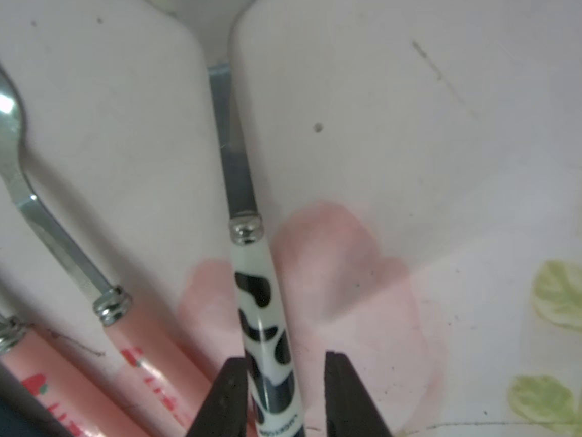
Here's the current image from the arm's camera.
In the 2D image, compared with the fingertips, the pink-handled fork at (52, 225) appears higher.
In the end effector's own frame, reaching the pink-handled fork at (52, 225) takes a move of 2.4 inches left, 1.5 inches up and 0.5 inches forward.
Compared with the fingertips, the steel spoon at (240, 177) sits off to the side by 0.4 inches left.
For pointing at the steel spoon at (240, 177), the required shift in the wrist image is up.
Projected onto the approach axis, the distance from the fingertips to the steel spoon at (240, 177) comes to 0.6 inches.
